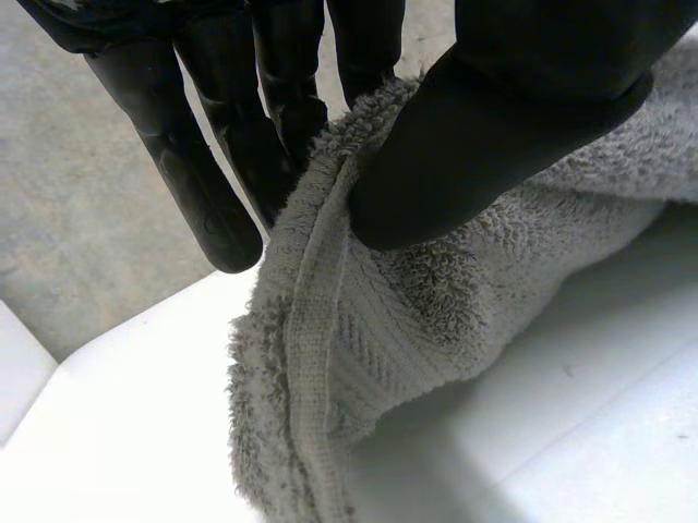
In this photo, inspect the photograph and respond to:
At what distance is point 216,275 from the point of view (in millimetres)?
633

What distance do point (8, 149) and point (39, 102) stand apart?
0.233 feet

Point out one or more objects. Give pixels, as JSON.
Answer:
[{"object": "towel", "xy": [436, 305]}]

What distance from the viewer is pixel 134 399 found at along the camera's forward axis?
39.4cm

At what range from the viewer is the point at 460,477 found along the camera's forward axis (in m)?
0.169

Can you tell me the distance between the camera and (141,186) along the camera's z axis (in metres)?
0.589

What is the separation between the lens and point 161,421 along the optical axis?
341 mm

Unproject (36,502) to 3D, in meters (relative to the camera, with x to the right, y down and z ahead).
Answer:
(-0.230, 0.175, 0.312)

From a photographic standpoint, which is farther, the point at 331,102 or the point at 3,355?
the point at 331,102

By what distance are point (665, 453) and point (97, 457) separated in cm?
37.0

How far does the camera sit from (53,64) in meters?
0.523

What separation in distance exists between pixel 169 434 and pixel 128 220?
37.6 cm

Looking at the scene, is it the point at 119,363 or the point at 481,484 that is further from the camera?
the point at 119,363

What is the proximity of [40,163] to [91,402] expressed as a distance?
323 millimetres

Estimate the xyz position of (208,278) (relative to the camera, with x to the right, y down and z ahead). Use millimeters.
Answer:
(-209, 20, 633)

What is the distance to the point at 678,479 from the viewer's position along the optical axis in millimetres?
138

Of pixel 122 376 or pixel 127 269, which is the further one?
pixel 127 269

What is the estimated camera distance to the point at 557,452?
0.162 m
